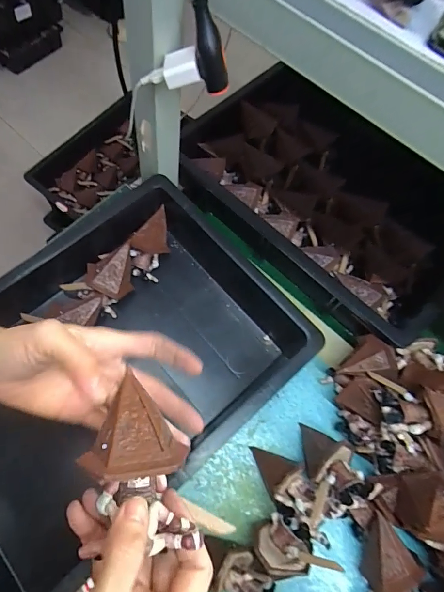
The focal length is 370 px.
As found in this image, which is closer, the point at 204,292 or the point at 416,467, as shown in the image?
the point at 416,467

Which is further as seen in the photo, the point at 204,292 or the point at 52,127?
the point at 52,127

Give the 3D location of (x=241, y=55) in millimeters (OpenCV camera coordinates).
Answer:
(27, -359, 542)

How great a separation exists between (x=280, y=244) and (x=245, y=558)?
0.378 m

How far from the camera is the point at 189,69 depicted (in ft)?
1.091

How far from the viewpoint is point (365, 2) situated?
0.835ft

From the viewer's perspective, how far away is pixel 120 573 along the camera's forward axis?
0.179 metres

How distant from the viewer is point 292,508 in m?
0.422

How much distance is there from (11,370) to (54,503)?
328mm

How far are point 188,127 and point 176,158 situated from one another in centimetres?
13.3

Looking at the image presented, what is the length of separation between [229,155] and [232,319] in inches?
11.12

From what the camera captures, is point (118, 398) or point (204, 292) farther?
point (204, 292)

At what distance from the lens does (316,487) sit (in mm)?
448

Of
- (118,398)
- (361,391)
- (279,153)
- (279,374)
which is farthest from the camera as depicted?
(279,153)

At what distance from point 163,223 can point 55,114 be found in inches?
55.21

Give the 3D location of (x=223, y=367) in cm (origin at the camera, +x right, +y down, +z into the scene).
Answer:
(-0.1, 9.6, 51.7)

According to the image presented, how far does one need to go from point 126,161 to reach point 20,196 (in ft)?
2.785

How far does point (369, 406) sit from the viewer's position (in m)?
0.481

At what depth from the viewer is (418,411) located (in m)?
0.440

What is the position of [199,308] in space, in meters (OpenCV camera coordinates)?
(-0.035, 0.017, 0.538)

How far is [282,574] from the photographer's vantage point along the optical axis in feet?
1.324

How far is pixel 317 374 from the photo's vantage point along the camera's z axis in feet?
1.753

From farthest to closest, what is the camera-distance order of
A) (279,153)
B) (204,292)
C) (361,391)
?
(279,153) > (204,292) > (361,391)
